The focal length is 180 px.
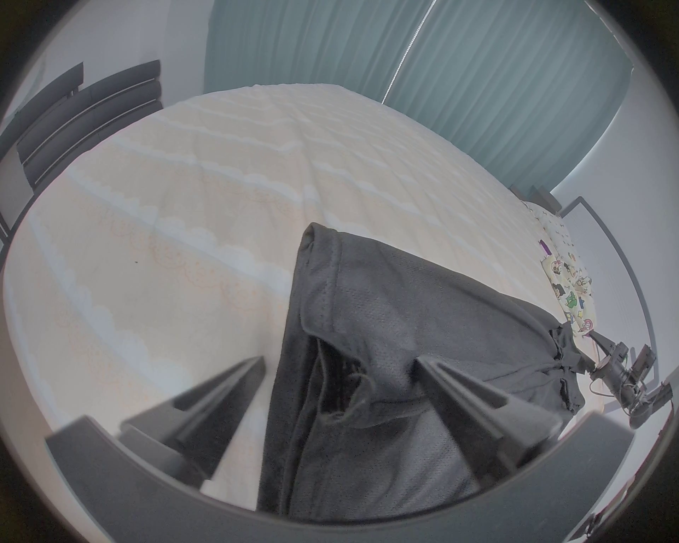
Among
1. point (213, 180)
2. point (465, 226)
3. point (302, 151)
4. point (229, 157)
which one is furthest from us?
point (465, 226)

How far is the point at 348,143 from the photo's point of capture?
24.3 cm

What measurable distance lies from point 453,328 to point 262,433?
142 millimetres

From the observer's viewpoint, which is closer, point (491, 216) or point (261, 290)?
point (261, 290)

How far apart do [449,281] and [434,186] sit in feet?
0.680

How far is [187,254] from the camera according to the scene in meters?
0.090

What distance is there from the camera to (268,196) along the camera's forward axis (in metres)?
0.134

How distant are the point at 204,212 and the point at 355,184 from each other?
145mm

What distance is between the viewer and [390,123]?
458 mm

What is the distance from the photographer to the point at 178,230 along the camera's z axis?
95mm

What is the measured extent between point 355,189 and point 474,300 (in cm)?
16.0

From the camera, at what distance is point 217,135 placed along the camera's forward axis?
162 millimetres

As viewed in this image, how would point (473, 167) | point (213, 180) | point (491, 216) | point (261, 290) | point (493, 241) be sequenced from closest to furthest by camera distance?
point (261, 290) < point (213, 180) < point (493, 241) < point (491, 216) < point (473, 167)

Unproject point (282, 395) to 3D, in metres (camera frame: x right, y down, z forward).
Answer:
(-0.027, 0.058, 0.074)

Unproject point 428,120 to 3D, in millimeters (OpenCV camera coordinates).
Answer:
(659, -1114, 1024)

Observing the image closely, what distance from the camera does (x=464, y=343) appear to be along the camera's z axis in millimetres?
124

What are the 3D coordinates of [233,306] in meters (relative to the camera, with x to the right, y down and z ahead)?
(-0.055, 0.018, 0.087)

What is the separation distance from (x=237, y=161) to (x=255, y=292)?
138 mm

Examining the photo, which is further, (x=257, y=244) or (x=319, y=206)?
(x=319, y=206)

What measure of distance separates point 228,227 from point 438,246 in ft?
0.629

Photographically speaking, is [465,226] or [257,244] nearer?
[257,244]

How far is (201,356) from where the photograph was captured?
7.0 centimetres

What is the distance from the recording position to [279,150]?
173 millimetres
